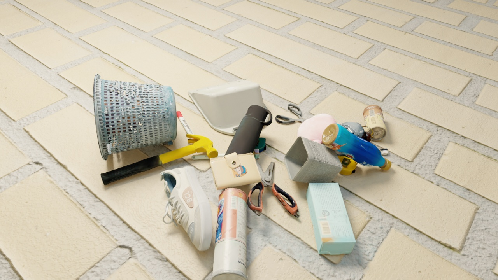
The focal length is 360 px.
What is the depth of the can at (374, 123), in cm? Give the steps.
Opposite edges: (369, 105), (378, 140)
Real size ≈ 11.4 cm
Size in the image = √((378 − 369)² + (140 − 105)²) = 36 px
Depth = focal length × real size / size in the image = 360 × 11.4 / 36 = 114.0 cm
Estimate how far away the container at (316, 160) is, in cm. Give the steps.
Opposite edges: (285, 163), (341, 163)
Real size ≈ 14.5 cm
Size in the image = 341 − 285 = 56 px
Depth = focal length × real size / size in the image = 360 × 14.5 / 56 = 93.2 cm
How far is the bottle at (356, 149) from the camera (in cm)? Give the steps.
Opposite edges: (324, 130), (389, 168)
Real size ≈ 19.8 cm
Size in the image = √((389 − 324)² + (168 − 130)²) = 75 px
Depth = focal length × real size / size in the image = 360 × 19.8 / 75 = 95.0 cm
